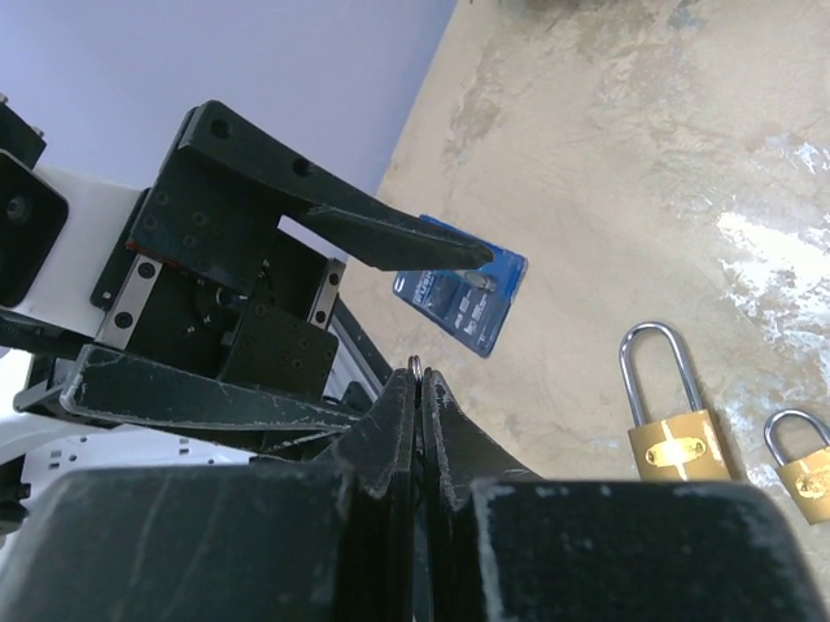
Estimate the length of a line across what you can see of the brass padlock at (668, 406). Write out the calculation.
Physical size ≈ 4.5 cm
Edges: (633, 418), (699, 397)
Apparent size = √((699 - 633)² + (418 - 397)²) = 69 px
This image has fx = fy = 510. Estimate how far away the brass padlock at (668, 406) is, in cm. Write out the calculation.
Distance = focal length · physical size / apparent size = 510 · 4.5 / 69 = 33.3 cm
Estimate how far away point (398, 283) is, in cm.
63.1
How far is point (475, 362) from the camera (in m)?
0.502
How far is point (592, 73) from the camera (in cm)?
44.6
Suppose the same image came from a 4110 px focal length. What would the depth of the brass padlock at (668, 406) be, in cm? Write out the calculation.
Distance = focal length · physical size / apparent size = 4110 · 4.5 / 69 = 268.0 cm
